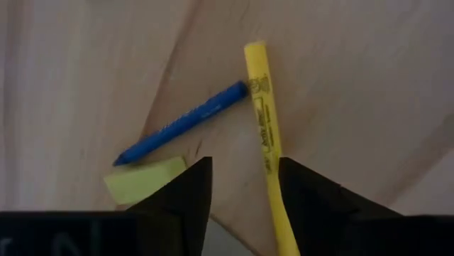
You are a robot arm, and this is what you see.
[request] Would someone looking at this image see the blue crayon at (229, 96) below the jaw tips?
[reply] No.
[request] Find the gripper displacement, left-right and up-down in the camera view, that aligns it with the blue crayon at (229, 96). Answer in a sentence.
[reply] The lateral and vertical move bringing the gripper in line with the blue crayon is 0.010 m to the left and 0.034 m up.
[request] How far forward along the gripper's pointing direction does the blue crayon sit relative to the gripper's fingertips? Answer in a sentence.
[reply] The fingertips would come level with the blue crayon after a forward move of 0.009 m.
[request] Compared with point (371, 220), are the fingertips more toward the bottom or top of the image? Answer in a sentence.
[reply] The fingertips are nearer the top of the image than point (371, 220).
